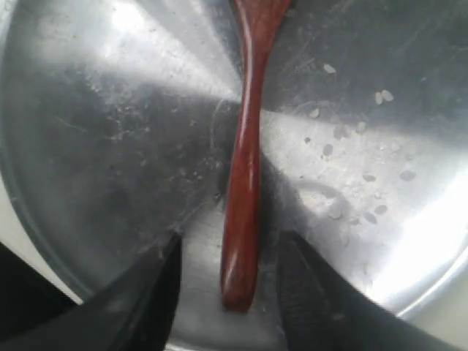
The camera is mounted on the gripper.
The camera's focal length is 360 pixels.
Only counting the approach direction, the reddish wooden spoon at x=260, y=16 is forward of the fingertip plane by 5 cm.
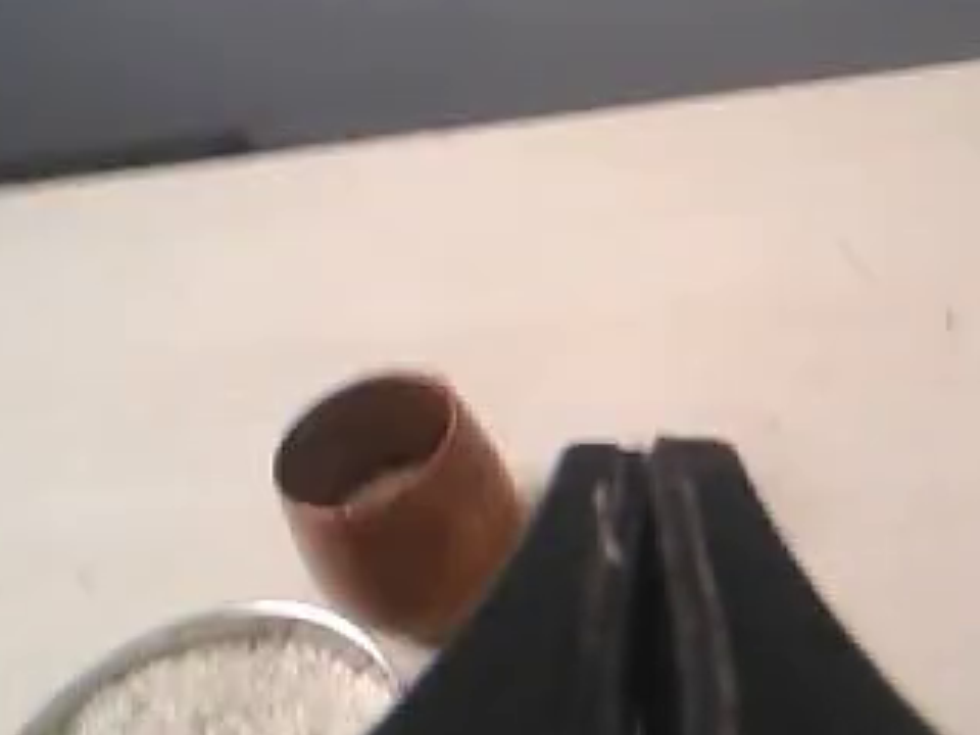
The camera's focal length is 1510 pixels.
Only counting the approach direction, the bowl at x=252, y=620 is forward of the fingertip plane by 29 cm.
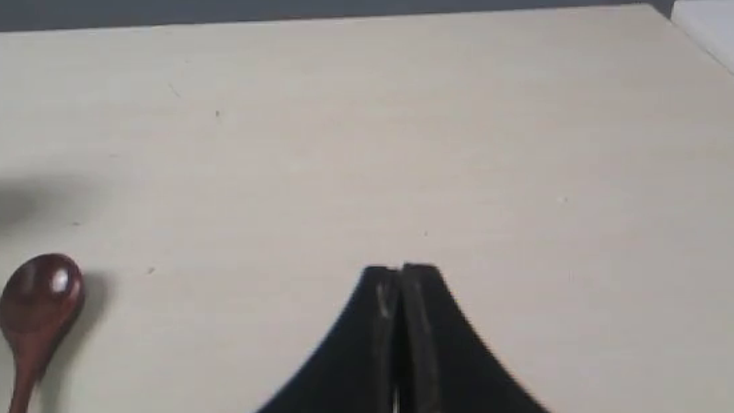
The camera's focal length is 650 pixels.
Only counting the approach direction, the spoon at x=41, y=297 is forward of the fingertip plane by 19 cm.
